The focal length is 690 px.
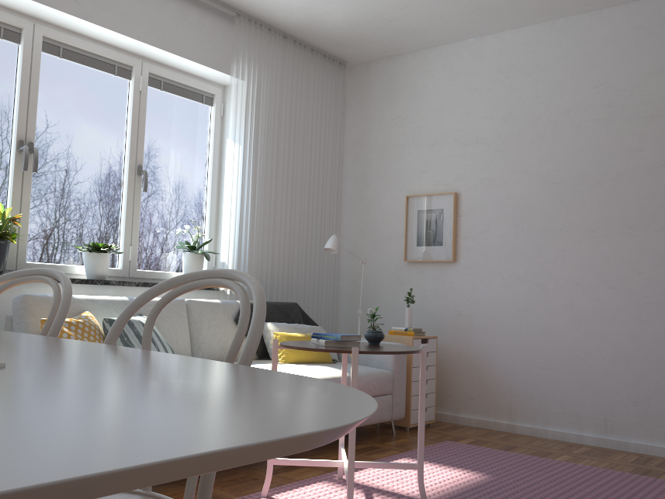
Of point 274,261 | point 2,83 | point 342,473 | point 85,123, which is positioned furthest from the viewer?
point 274,261

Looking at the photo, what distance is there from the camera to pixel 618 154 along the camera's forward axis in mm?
4537

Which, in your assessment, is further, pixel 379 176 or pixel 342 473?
pixel 379 176

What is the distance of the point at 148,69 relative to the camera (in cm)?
462

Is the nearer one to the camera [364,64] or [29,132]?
[29,132]

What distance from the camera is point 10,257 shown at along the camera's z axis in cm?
385

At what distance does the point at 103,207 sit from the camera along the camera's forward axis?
4.38 m

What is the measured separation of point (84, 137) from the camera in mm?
4275

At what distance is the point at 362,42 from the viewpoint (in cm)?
543

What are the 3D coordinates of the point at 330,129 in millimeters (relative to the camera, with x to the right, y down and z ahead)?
(-20, -999, 5706)

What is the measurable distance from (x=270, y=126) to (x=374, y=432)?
234 cm

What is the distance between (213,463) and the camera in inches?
17.2

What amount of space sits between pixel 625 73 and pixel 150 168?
3226mm

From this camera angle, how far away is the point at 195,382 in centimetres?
75

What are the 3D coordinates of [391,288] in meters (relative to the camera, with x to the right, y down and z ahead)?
(0.47, 0.31, 5.54)

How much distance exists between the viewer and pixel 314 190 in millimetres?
5548

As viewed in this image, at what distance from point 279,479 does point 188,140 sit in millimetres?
2610

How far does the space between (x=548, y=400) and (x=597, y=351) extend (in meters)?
0.47

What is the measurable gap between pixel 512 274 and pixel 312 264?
1.56 meters

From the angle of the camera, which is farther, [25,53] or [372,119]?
[372,119]

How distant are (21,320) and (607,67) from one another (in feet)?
12.9

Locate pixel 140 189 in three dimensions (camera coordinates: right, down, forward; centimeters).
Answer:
(-128, -40, 456)

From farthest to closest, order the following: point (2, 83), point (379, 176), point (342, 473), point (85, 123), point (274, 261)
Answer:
point (379, 176) → point (274, 261) → point (85, 123) → point (2, 83) → point (342, 473)
